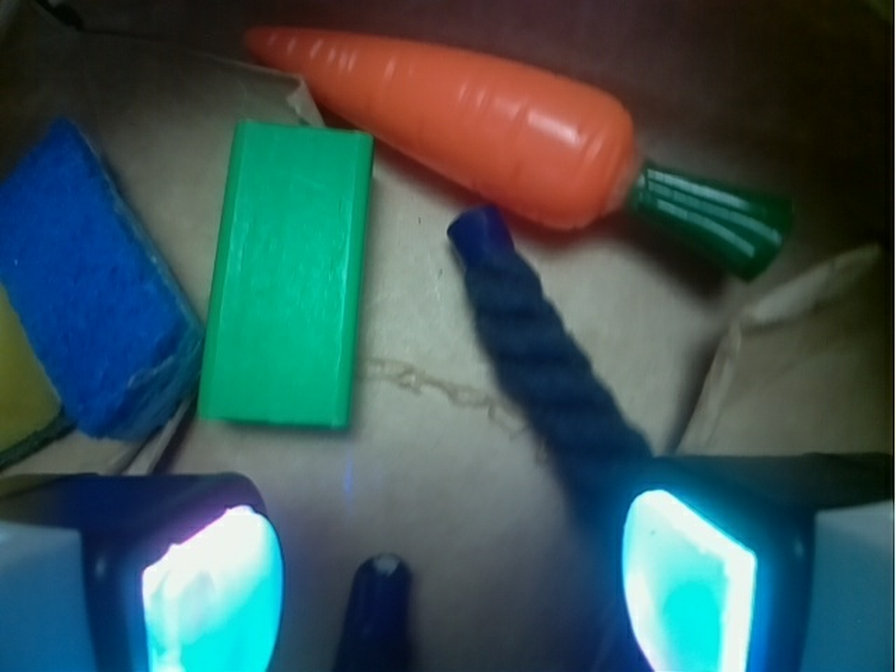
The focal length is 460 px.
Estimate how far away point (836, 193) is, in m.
0.098
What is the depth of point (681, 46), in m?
0.092
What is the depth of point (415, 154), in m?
0.100
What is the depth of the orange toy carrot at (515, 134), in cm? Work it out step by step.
Real size ≈ 2.7 cm
Edge pixels: (486, 197), (545, 71)
Apparent size = √((545 − 486)² + (197 − 71)²) = 139 px
Depth = focal length × real size ÷ apparent size = 460 × 2.7 ÷ 139 = 8.9 cm
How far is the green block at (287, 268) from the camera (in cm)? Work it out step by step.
Real size ≈ 6.1 cm
Edge pixels: (273, 423), (300, 127)
Apparent size = √((300 − 273)² + (423 − 127)²) = 297 px
Depth = focal length × real size ÷ apparent size = 460 × 6.1 ÷ 297 = 9.4 cm
